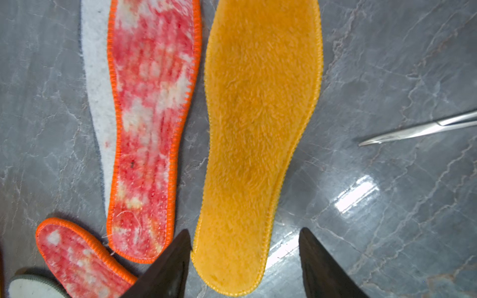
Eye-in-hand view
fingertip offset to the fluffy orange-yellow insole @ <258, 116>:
0.010 m right / 0.053 m up / 0.048 m forward
